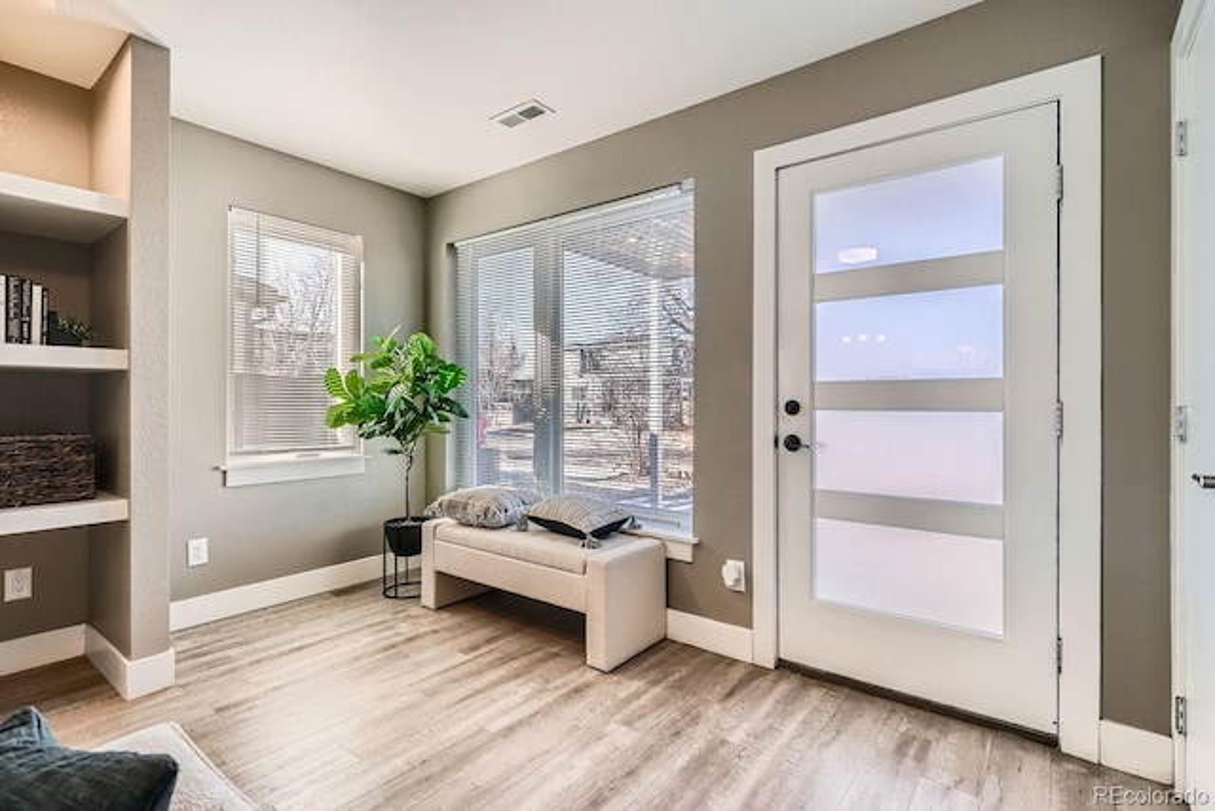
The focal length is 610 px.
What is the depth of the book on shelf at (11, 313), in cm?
220.9
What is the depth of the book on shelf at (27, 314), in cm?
224.8
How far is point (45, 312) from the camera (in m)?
2.305
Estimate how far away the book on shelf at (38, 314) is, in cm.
227.3
